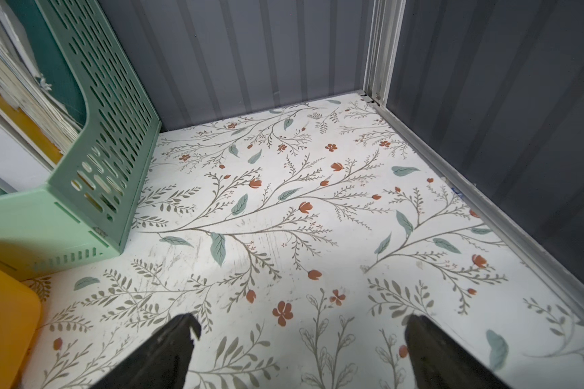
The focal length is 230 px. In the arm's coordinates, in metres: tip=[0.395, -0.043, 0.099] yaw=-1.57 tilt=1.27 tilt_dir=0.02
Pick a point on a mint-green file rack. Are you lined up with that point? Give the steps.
Mint-green file rack: at (94, 156)
Where the gripper would land if lowered vertically: (311, 376)
Offset right in the image ≈ -0.207 m
Offset up in the image ≈ 0.151 m
Image right, in the arm's axes = (cos(yaw), sin(yaw)) = (cos(-1.57), sin(-1.57)) = (0.001, -1.000)
Image up, in the arm's axes = (-sin(yaw), cos(yaw)) = (1.000, 0.001)
Move = offset right * image right + offset up * image up = -0.207 * (0.001, -1.000) + 0.151 * (1.000, 0.001) = (0.151, 0.207) m
Target = tip + move = (0.395, -0.043) + (0.151, 0.207) = (0.546, 0.164) m
Distance to move = sqrt(0.151^2 + 0.207^2) = 0.256 m
Lined up (within 0.02 m)? 0.256 >= 0.02, so no
